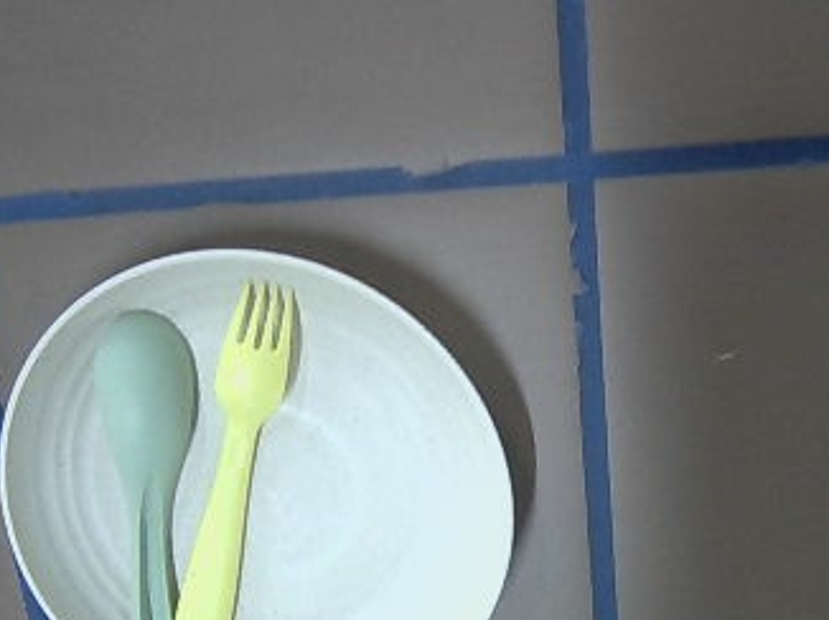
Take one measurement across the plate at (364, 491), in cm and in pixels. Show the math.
True size ≈ 19.8 cm
Edges: (1, 494), (512, 494)
Size in the image = 512 − 1 = 511 px
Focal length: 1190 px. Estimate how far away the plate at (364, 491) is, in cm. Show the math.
Distance = focal length × true size ÷ size in the image = 1190 × 19.8 ÷ 511 = 46.1 cm
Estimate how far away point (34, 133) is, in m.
0.44
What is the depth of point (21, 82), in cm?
43.0
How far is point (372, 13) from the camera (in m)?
0.41
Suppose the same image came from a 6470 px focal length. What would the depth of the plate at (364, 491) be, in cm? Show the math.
Distance = focal length × true size ÷ size in the image = 6470 × 19.8 ÷ 511 = 250.7 cm
